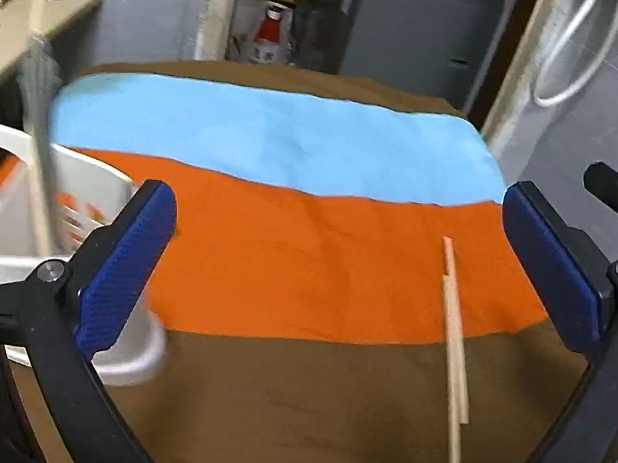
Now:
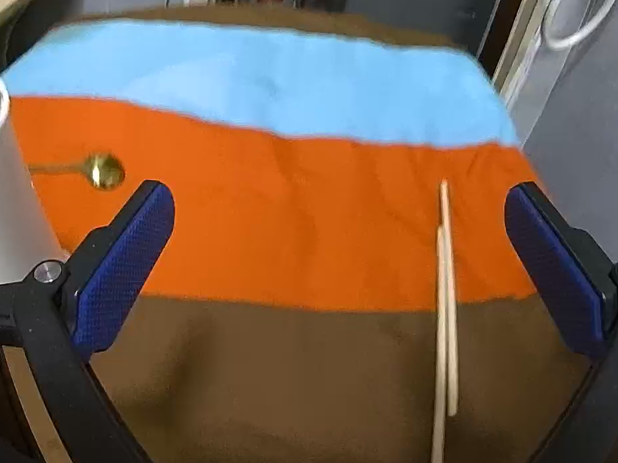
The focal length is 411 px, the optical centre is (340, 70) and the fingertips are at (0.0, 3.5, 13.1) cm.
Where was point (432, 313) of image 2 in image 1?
[441, 344]
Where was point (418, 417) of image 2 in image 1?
[435, 426]
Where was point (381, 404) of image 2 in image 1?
[405, 415]
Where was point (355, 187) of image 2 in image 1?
[373, 241]
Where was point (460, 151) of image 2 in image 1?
[462, 210]
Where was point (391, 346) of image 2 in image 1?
[410, 371]
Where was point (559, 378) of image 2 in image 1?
[550, 397]
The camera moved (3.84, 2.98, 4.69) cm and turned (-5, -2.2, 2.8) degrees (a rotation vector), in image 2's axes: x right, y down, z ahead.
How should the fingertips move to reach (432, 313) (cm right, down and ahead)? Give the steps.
Match in image 1: (441, 344)
Lens distortion: too large to triangulate
Depth by eye ≈ 20.6 cm
Right of the camera ≈ 5.4 cm
Down from the camera ≈ 14.2 cm
From the fingertips = (right, down, depth) - fingertips = (5.4, 14.2, 20.6) - (0.0, 3.5, 13.1) = (5.4, 10.7, 7.5) cm
If I closed now, would that point be between the fingertips? no
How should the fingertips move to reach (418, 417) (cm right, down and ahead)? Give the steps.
Match in image 1: (435, 426)
Lens distortion: too large to triangulate
Depth by eye ≈ 14.5 cm
Right of the camera ≈ 3.8 cm
Down from the camera ≈ 17.1 cm
From the fingertips = (right, down, depth) - fingertips = (3.8, 17.1, 14.5) - (0.0, 3.5, 13.1) = (3.8, 13.6, 1.4) cm
If I closed now, would that point be between the fingertips? no
